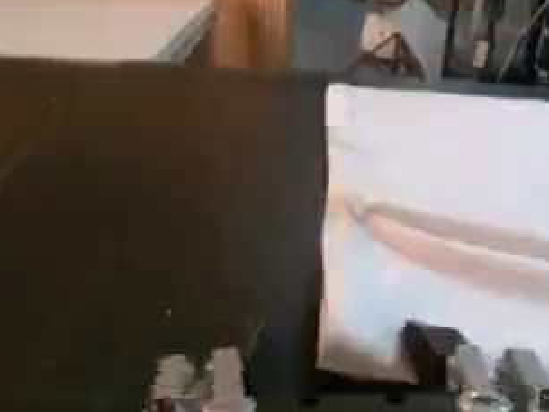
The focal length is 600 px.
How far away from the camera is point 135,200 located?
1.145ft

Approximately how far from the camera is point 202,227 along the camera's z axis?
32.2 centimetres

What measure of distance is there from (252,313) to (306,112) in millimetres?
260

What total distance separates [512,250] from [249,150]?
0.639 ft

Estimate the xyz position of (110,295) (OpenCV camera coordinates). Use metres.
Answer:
(-0.072, 0.040, 0.270)

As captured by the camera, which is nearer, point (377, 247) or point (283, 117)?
point (377, 247)

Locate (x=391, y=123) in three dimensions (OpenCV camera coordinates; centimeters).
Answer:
(9.0, -6.3, 44.8)

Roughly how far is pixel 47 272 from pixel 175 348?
0.282 feet

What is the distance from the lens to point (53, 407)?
0.21 m

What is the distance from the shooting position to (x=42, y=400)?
0.22 metres

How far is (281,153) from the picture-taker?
41.0 centimetres

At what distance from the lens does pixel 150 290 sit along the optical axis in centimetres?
27.4

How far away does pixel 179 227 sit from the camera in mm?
322

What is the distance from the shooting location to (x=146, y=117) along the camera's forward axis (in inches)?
18.39

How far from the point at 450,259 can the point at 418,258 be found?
0.050ft

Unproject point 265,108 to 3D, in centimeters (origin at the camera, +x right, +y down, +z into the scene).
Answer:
(-0.7, -8.0, 49.1)

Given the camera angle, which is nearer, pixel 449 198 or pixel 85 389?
pixel 85 389

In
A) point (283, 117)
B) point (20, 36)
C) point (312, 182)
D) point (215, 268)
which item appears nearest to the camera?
point (215, 268)

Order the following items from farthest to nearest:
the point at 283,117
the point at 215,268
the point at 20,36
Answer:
the point at 20,36
the point at 283,117
the point at 215,268

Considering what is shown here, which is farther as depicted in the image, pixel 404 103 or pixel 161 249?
pixel 404 103

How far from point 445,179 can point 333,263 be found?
4.68 inches

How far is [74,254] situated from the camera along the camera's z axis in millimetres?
300

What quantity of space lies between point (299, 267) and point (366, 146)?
0.468ft
